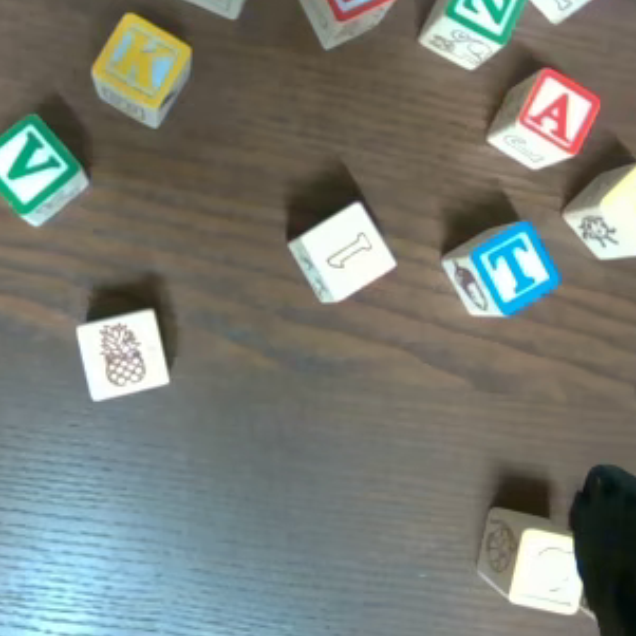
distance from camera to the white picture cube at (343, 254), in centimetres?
27.4
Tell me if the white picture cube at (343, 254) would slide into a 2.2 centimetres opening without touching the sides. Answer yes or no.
No.
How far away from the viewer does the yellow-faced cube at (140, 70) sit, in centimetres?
27.1
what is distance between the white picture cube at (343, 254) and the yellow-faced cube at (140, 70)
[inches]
4.3
